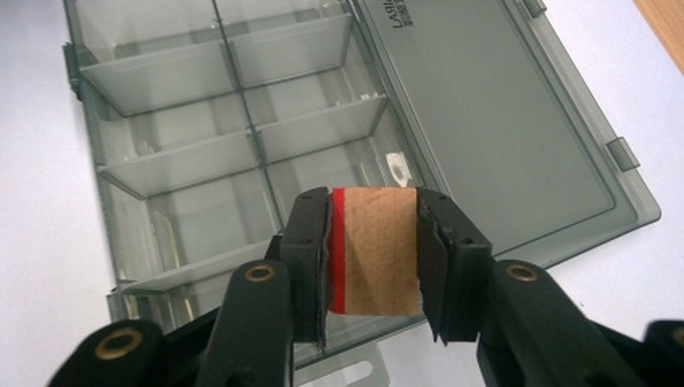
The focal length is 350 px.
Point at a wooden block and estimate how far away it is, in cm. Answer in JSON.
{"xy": [373, 276], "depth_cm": 8.3}
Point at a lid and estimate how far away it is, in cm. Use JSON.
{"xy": [531, 162], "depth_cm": 20.7}
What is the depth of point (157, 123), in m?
0.191
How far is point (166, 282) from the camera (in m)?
0.146
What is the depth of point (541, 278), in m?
0.066
